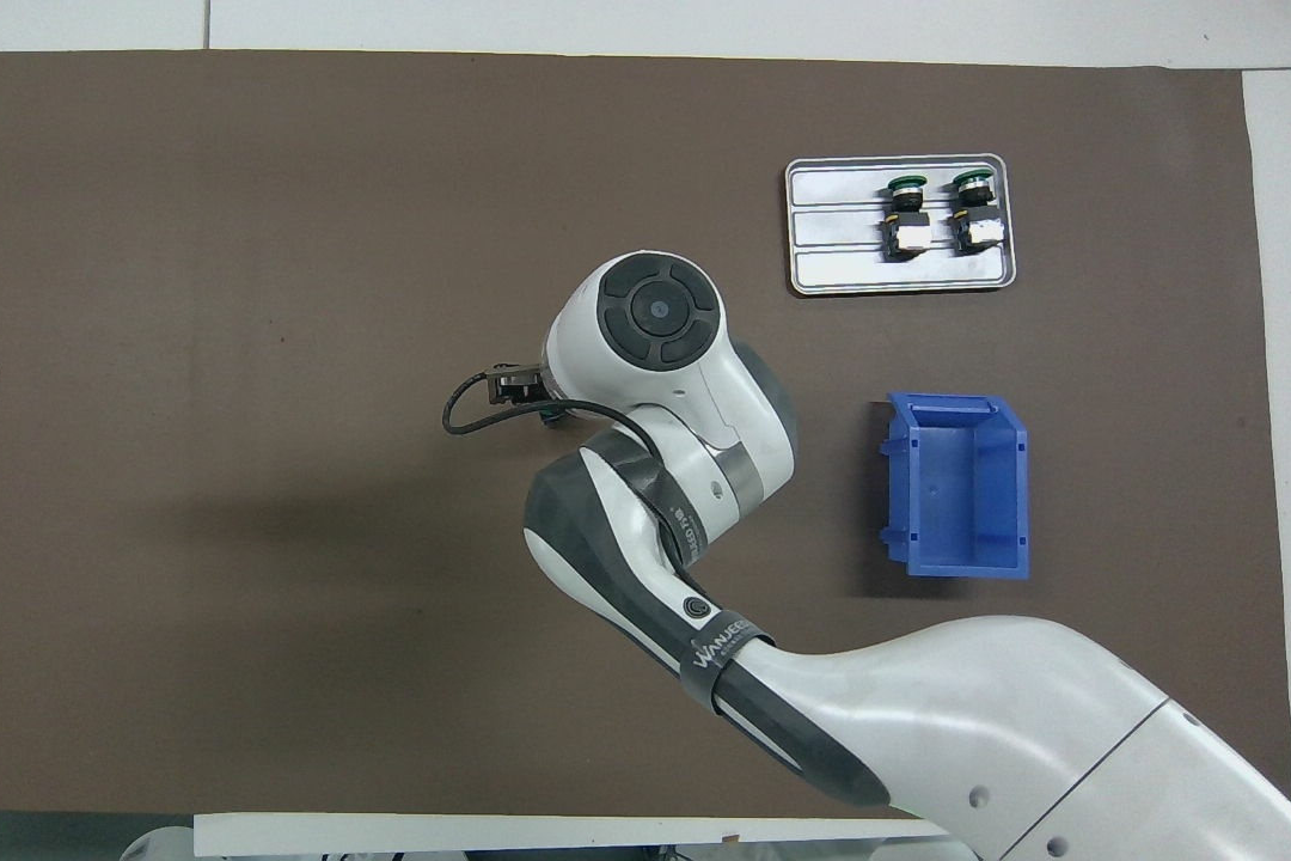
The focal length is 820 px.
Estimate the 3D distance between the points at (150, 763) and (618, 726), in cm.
46.7
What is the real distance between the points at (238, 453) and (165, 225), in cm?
25.8
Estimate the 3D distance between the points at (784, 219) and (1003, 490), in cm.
35.2
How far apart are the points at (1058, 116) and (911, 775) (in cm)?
81.2
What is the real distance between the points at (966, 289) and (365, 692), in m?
0.751
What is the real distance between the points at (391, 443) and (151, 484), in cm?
24.8
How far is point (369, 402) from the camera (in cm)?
85.3
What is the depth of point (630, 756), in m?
0.822
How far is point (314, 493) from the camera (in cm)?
84.6
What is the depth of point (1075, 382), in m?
0.852
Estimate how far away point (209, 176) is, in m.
0.876
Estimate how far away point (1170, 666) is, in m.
0.837
